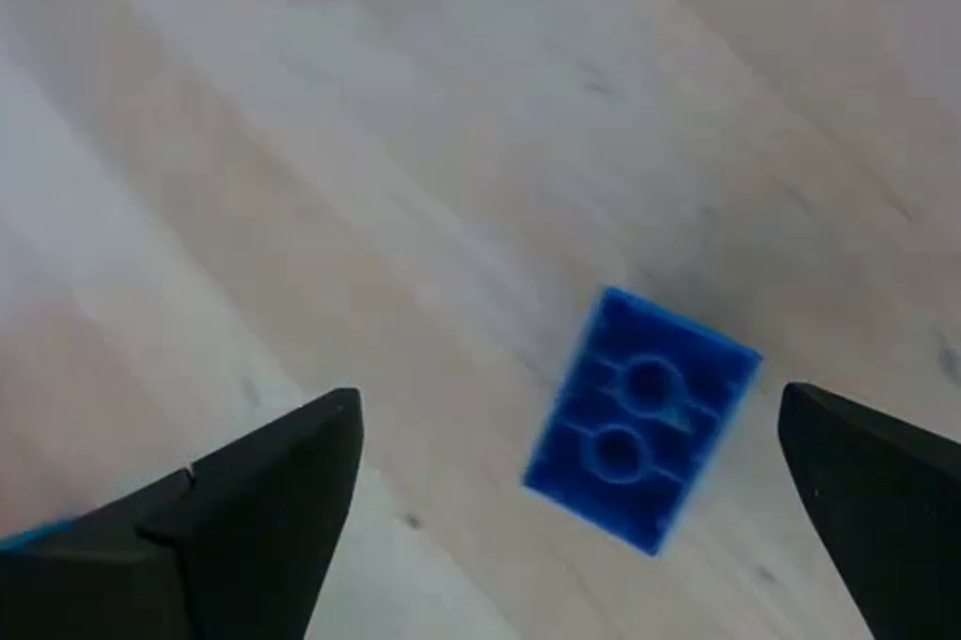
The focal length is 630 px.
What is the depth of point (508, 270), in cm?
15.4
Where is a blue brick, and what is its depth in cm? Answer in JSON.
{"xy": [642, 417], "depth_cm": 12.7}
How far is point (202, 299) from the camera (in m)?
0.191
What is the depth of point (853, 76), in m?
0.122
